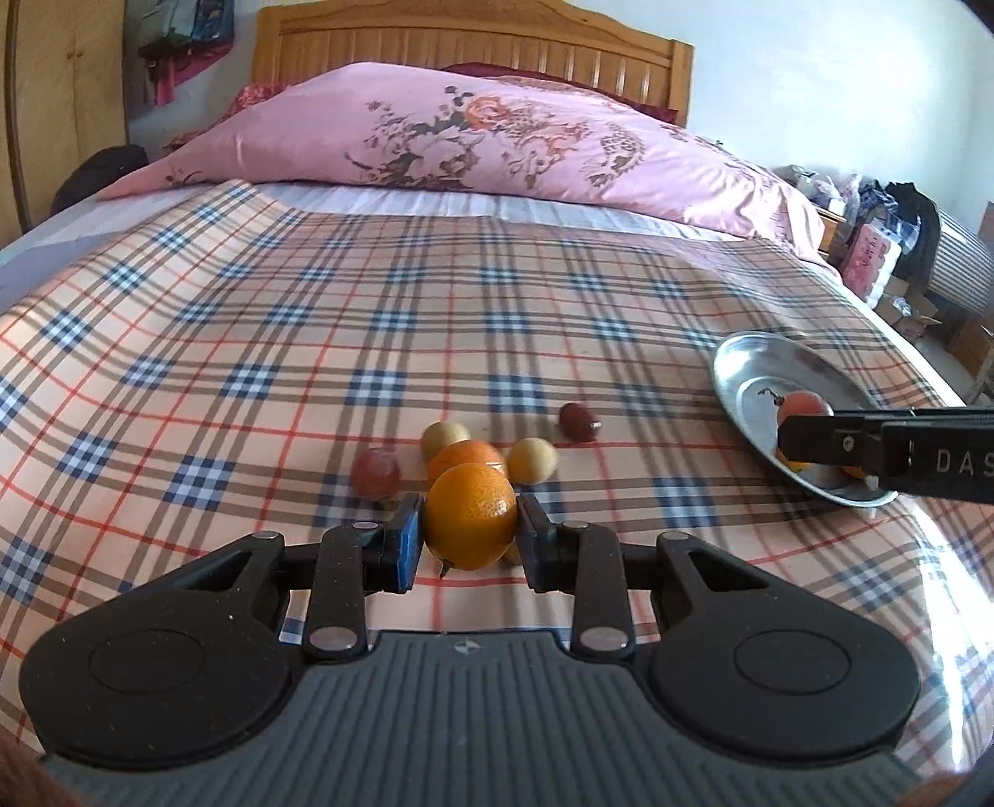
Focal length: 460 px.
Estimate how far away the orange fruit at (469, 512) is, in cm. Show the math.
Actual size ~ 3.4 cm
Endpoints: (469, 463), (471, 570)
Size in the image = sqrt((471 - 469)**2 + (570 - 463)**2) = 107 px
Distance = focal length * actual size / size in the image = 460 * 3.4 / 107 = 14.6 cm
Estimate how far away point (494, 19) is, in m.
1.474
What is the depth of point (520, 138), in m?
0.773
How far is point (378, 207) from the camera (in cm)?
71.5
